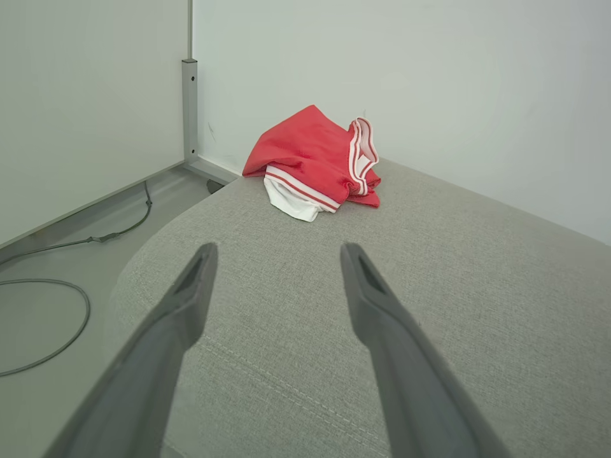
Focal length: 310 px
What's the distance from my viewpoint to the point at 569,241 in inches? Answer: 17.8
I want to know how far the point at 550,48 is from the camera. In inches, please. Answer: 21.5
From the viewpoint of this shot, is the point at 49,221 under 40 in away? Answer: yep
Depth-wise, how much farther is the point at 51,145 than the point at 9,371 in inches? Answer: 4.1
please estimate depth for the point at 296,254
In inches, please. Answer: 13.1
